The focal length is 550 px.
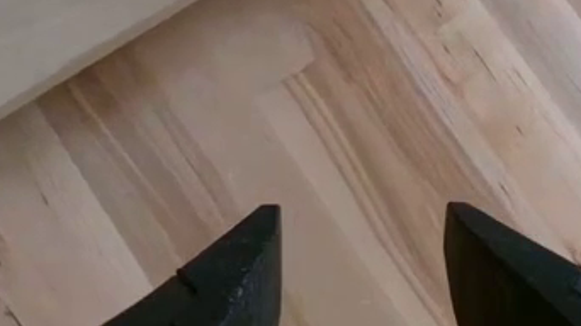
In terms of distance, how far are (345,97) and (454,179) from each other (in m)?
0.070

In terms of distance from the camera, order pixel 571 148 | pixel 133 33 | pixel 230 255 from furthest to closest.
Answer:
pixel 571 148 → pixel 133 33 → pixel 230 255

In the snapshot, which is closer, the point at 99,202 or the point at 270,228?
the point at 270,228

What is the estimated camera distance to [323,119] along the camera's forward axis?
28.1 centimetres

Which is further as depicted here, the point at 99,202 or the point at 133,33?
the point at 99,202

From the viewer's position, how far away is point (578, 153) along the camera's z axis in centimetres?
28.8

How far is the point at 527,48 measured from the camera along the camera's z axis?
294mm

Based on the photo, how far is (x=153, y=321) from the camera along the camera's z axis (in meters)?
0.063

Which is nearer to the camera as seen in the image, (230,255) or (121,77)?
(230,255)

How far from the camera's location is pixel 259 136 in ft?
0.909

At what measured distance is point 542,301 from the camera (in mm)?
69

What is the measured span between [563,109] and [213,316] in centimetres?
27.9

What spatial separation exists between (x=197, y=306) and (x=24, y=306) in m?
0.226

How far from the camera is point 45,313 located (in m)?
0.259

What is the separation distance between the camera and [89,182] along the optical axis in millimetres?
268

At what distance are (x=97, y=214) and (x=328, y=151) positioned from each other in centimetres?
11.5

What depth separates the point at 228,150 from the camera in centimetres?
27.5

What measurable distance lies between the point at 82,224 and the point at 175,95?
0.075 metres

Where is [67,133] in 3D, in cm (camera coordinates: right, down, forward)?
(-10.7, -1.5, 27.0)

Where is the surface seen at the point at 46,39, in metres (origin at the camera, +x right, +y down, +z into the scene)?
(-0.100, -0.051, 0.229)

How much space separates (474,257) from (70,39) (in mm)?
197

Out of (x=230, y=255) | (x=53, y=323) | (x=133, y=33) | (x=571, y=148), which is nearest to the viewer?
(x=230, y=255)

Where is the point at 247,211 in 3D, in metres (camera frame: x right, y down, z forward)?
(-0.021, 0.023, 0.272)
